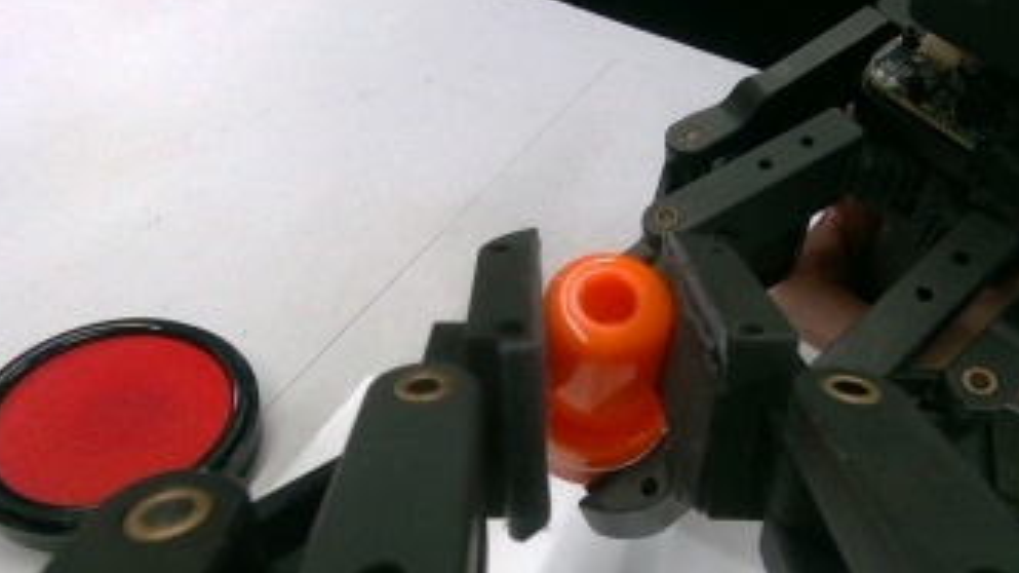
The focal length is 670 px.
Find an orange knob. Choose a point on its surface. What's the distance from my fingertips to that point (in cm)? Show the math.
Where the fingertips would meet: pixel (583, 325), depth ≈ 10.8 cm
Orange knob: pixel (604, 297), depth ≈ 10.2 cm
Forward = object depth − fingertip depth = 10.2 − 10.8 = -0.6 cm
Right of the fingertips ≈ 0.3 cm
Down from the fingertips ≈ -0.4 cm
Distance = √(forward² + right² + down²) = √((-0.6)² + 0.3² + (-0.4)²) = 0.8 cm
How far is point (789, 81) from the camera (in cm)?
14.3
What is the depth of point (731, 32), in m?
0.523
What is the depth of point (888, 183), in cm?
13.9
